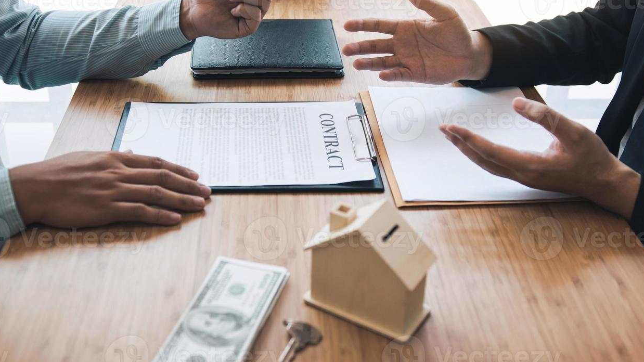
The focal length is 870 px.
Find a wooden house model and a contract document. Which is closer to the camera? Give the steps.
Wooden house model: at (370, 270), depth ≈ 78.5 cm
Contract document: at (252, 141), depth ≈ 103.8 cm
Compare the depths: 78.5 < 103.8
Closer: wooden house model
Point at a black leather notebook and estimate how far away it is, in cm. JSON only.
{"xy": [271, 51], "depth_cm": 123.8}
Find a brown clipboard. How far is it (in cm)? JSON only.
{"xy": [393, 178], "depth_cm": 98.3}
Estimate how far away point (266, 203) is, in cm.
94.7
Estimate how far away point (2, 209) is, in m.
0.904
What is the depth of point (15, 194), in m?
0.914
